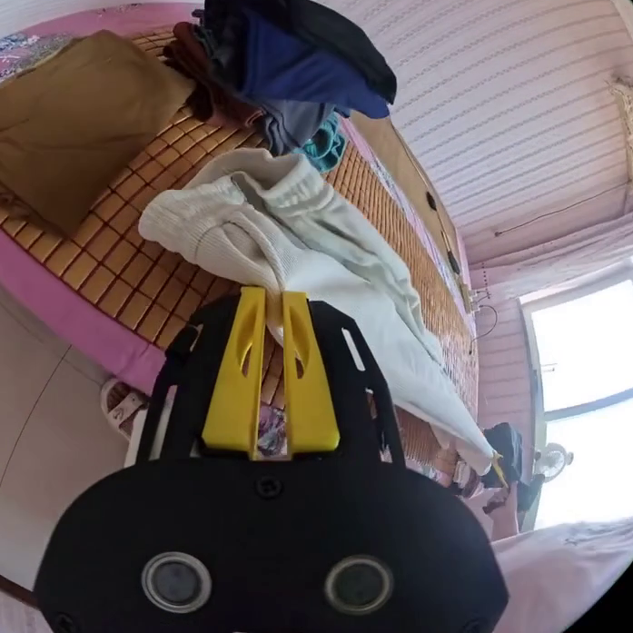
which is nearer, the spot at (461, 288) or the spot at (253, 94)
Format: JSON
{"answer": "spot at (253, 94)"}
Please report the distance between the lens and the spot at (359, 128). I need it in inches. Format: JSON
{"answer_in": 37.6}
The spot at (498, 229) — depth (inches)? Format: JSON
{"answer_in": 86.2}
